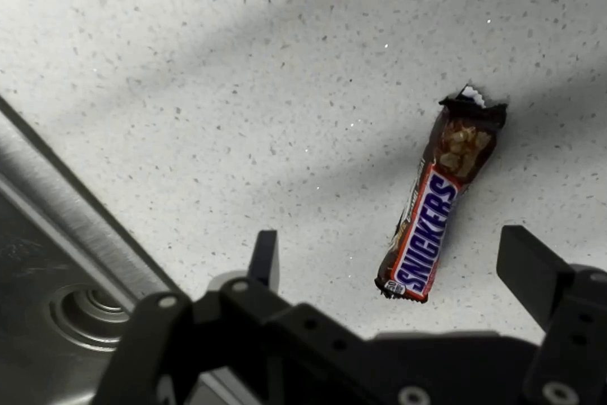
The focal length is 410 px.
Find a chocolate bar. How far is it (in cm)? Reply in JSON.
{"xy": [469, 122], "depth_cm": 19.8}
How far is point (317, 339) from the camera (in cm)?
8.5
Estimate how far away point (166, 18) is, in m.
0.186
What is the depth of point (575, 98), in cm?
20.9
